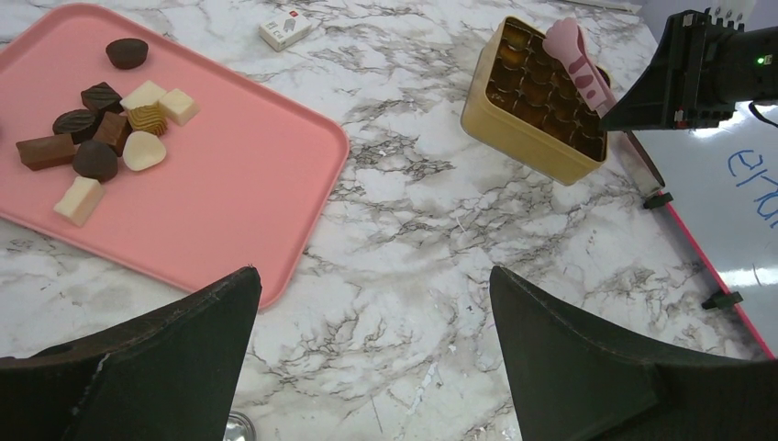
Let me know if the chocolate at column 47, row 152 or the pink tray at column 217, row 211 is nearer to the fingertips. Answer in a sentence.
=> Relative to the fingertips, the closer of the chocolate at column 47, row 152 and the pink tray at column 217, row 211 is the pink tray.
